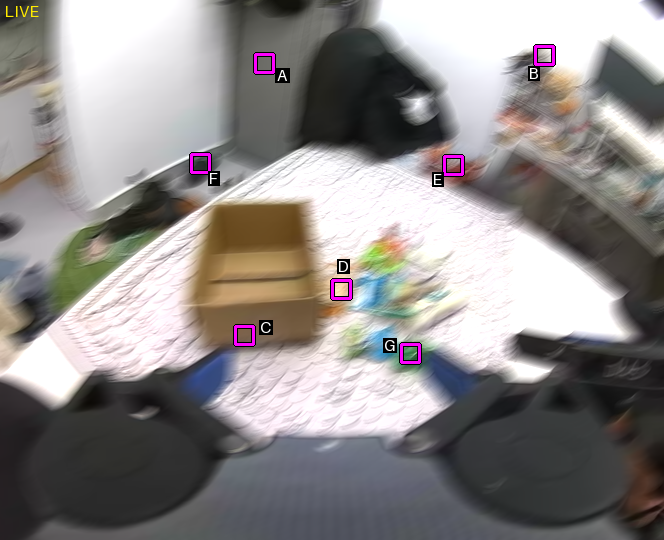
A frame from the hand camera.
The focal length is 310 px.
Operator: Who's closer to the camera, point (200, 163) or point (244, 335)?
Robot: point (244, 335)
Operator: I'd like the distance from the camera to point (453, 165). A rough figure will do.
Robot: 74 cm
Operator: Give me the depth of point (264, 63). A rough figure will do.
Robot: 124 cm
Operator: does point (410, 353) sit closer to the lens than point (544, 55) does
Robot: yes
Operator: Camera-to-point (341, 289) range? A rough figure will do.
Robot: 43 cm
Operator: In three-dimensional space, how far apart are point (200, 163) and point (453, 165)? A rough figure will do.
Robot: 126 cm
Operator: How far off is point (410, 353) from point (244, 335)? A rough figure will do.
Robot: 20 cm
